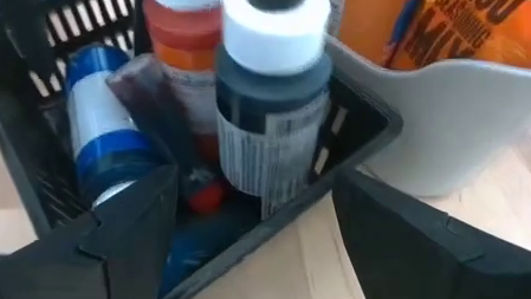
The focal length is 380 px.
Knock the blue food-colour bottle @ x=272, y=59 into the seasoning packet @ x=515, y=7: which way does the seasoning packet @ x=515, y=7 go on camera, right or left? Format: JSON
=> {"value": "right"}
Were the seasoning packet @ x=515, y=7 swapped with the blue food-colour bottle @ x=272, y=59, would the seasoning packet @ x=515, y=7 move toward the right side of the frame? Format: JSON
=> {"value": "no"}
